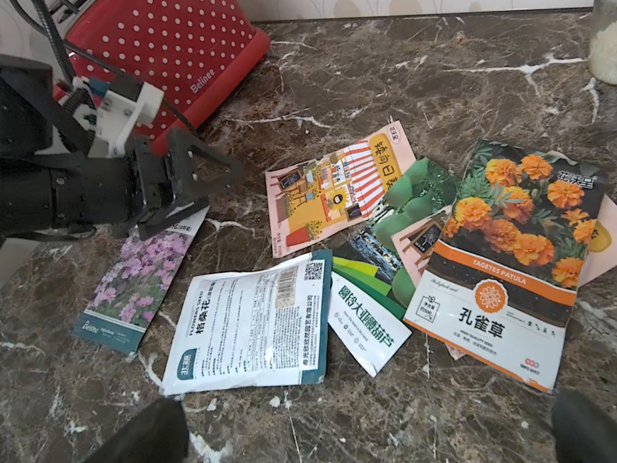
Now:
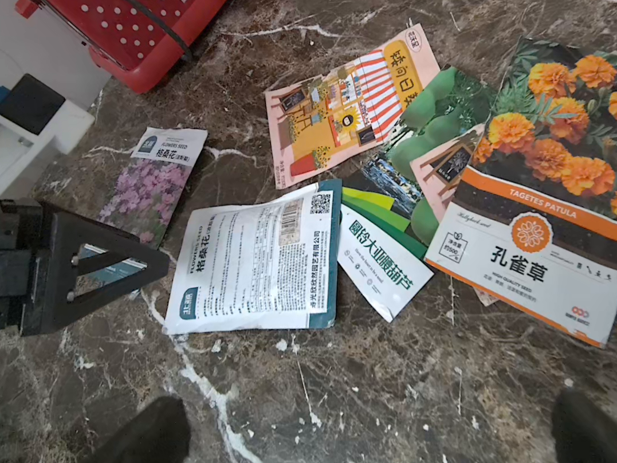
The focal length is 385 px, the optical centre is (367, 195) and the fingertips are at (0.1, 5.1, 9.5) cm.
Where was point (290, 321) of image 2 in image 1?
[283, 378]
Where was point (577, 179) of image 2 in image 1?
[525, 252]
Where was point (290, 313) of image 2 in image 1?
[284, 370]
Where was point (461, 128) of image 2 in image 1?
[433, 208]
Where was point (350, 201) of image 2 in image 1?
[340, 269]
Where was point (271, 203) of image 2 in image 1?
[269, 270]
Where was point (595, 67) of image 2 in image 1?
[536, 164]
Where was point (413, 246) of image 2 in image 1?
[394, 308]
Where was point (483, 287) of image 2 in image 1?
[453, 343]
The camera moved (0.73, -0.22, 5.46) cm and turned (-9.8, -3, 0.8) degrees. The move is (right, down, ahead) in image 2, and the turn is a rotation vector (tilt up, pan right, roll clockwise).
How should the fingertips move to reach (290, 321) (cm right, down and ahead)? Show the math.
Same point in image 1: (283, 378)
Lens distortion: small
With the camera's turn undone = (283, 378) rotated by (9.8, 3, -0.8) degrees = (310, 302)
Shift in x = 310 − 290 = 20 px
Pixels from centre = 310 − 367 = -57 px
Depth = (focal length × move right − pixels from centre × move ahead) / shift = (385 × 0.73 − (-57) × 5.46) / 20 = (281.05 − (-311.22)) / 20 = 592.27 / 20 = 29.6 cm
Right of the camera ≈ -6.0 cm
Down from the camera ≈ 9.0 cm
From the fingertips = (right, down, depth) − fingertips = (-6.0, 9.0, 29.6) − (0.1, 5.1, 9.5) = (-6.1, 3.9, 20.1) cm
If I closed now, would that point be between the fingertips? no
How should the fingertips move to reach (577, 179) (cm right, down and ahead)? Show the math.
Same point in image 1: (525, 252)
Lens distortion: small
With the camera's turn undone = (525, 252) rotated by (9.8, 3, -0.8) degrees = (548, 184)
Shift in x = 548 − 577 = -29 px
Pixels from centre = 548 − 367 = 181 px
Depth = (focal length × move right − pixels from centre × move ahead) / shift = (385 × 0.73 − 181 × 5.46) / (-29) = (281.05 − 988.26) / (-29) = -707.21 / (-29) = 24.4 cm
Right of the camera = (x − centre x) × depth / focal length = (577 − 367) × 24.4 / 385 = 13.3 cm
Down from the camera = (y − centre y) × depth / focal length = (179 − 195) × 24.4 / 385 = -1.0 cm
From the fingertips = (right, down, depth) − fingertips = (13.3, -1.0, 24.4) − (0.1, 5.1, 9.5) = (13.2, -6.1, 14.9) cm
If I closed now, would that point be between the fingertips? no
